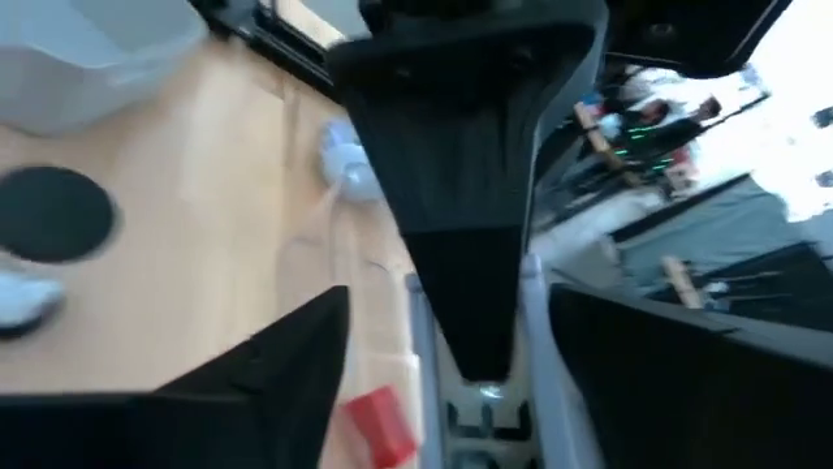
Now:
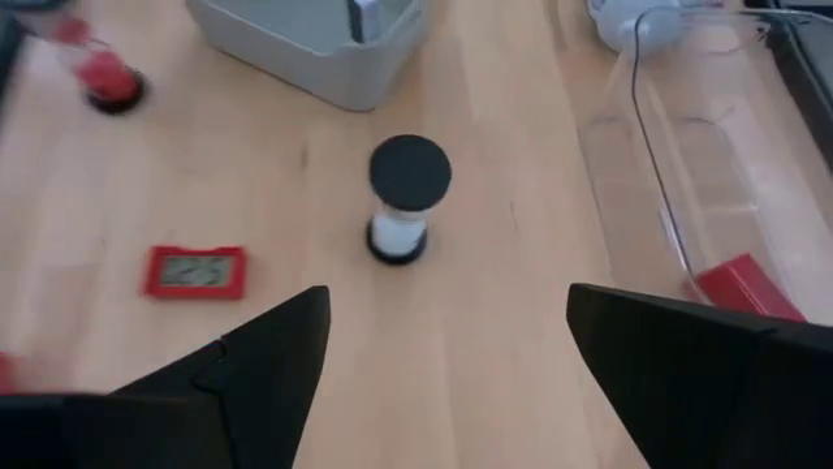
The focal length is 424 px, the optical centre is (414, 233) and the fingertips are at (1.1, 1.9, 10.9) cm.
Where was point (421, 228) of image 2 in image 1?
[54, 292]
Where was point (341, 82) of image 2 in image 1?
[12, 83]
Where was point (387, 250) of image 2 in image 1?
out of view
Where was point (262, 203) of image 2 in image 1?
out of view
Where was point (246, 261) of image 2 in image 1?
out of view
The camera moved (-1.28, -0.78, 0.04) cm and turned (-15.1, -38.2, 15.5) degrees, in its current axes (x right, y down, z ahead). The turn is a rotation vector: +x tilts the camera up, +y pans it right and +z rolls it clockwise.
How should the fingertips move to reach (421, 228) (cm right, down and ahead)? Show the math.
Same point in image 1: (54, 292)
Lens distortion: small, but the parallax is too slight for a reliable depth
Estimated depth ≈ 30.3 cm
Right of the camera = (x - centre x) * depth / focal length = (421 - 414) * 30.3 / 424 = 0.5 cm
Down from the camera = (y - centre y) * depth / focal length = (228 - 233) * 30.3 / 424 = -0.4 cm
From the fingertips = (right, down, depth) - fingertips = (0.5, -0.4, 30.3) - (1.1, 1.9, 10.9) = (-0.6, -2.3, 19.4) cm
Between the fingers? no
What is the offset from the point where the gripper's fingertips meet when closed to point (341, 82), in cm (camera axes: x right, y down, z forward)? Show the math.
Same point in image 1: (12, 83)
Lens distortion: small, but the parallax is too slight for a reliable depth
Estimated depth ≈ 32.9 cm
Right of the camera = (x - centre x) * depth / focal length = (341 - 414) * 32.9 / 424 = -5.7 cm
Down from the camera = (y - centre y) * depth / focal length = (82 - 233) * 32.9 / 424 = -11.7 cm
From the fingertips = (right, down, depth) - fingertips = (-5.7, -11.7, 32.9) - (1.1, 1.9, 10.9) = (-6.8, -13.6, 22.0) cm
Between the fingers? no
